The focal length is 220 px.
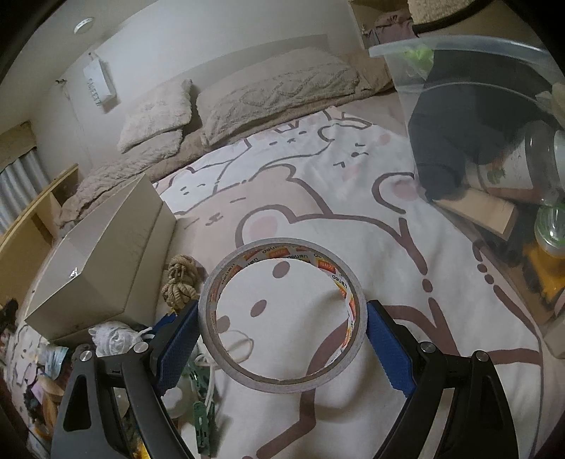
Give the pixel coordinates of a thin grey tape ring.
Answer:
[283,314]

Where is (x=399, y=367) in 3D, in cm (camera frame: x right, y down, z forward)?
(4.5, 4.9, 6.7)

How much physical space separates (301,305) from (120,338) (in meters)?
0.185

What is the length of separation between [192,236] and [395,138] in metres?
0.430

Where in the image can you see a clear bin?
(459, 49)

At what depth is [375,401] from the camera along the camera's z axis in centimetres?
11.1

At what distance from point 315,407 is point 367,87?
96.5 centimetres

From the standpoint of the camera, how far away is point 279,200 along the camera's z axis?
0.337 meters

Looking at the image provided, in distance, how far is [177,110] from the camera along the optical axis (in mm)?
745

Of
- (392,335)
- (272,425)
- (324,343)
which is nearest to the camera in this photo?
(392,335)

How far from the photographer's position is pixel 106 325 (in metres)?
0.169

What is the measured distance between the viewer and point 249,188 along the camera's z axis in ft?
1.317

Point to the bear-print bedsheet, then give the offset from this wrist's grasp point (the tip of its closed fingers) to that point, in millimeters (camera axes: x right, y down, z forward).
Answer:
[318, 177], offset (55, -147, 222)

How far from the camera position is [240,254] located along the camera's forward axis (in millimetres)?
123

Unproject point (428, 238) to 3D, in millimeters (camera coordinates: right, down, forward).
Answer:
(154, -5, 197)

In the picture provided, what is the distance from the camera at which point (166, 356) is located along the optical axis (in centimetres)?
6.6

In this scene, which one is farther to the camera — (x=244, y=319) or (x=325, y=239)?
(x=325, y=239)

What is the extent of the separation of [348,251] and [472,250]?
141mm

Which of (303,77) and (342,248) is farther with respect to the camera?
(303,77)

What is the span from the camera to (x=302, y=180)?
360mm
